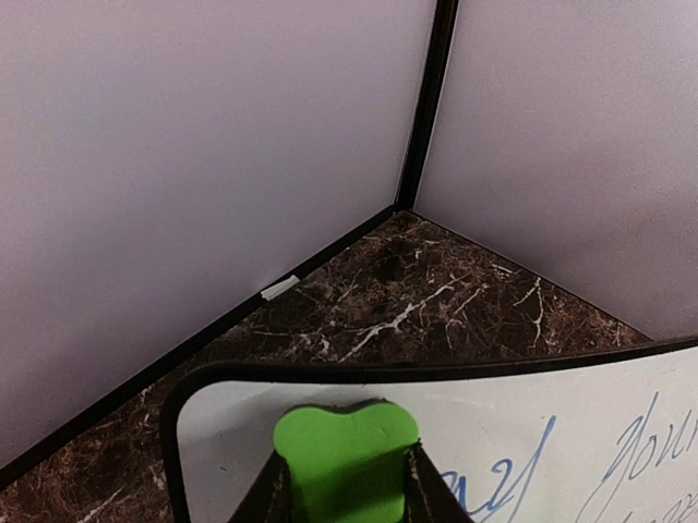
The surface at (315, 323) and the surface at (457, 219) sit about 42.7 centimetres from each other.
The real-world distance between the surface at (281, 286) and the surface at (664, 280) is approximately 67.2 centimetres.
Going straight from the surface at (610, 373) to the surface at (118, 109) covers 35.3 centimetres.
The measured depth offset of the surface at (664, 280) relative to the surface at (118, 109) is 25.6 centimetres.
